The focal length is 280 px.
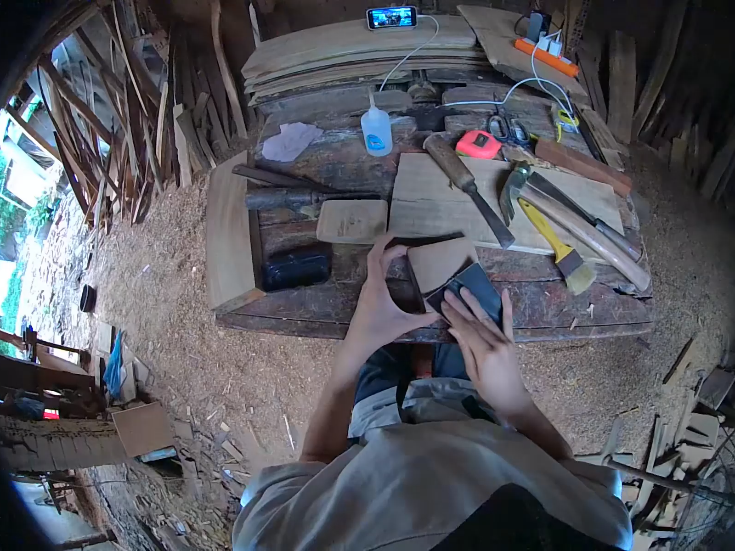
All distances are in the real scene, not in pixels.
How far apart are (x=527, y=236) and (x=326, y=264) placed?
0.310 metres

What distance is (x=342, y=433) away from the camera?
380 millimetres

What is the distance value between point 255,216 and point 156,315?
1544 mm

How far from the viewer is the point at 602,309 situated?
0.334 meters

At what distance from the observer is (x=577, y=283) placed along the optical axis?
1.092ft

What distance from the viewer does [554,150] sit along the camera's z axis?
39.8 cm

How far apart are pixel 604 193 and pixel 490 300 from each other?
0.347 meters

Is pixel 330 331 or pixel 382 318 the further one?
pixel 330 331

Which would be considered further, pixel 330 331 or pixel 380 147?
pixel 380 147

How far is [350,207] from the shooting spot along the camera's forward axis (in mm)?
409

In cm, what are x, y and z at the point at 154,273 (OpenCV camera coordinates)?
(-150.4, -2.0, 155.2)

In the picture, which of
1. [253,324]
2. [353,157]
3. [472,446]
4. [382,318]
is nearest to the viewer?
[472,446]

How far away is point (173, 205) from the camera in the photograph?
172.1 centimetres

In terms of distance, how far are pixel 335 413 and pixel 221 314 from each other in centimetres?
24.5

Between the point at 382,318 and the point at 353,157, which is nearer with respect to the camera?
the point at 382,318

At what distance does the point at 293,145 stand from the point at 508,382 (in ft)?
1.780

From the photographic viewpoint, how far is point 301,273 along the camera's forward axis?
0.427 metres

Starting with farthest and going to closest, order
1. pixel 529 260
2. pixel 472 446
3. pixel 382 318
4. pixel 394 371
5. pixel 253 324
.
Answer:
1. pixel 394 371
2. pixel 253 324
3. pixel 529 260
4. pixel 382 318
5. pixel 472 446

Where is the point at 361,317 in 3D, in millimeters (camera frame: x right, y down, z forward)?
(-7, 52, 350)

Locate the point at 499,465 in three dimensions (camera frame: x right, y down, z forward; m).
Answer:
(0.133, 0.200, 0.220)

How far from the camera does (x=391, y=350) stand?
683 mm

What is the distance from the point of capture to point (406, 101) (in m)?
0.514

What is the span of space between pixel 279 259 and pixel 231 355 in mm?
1159
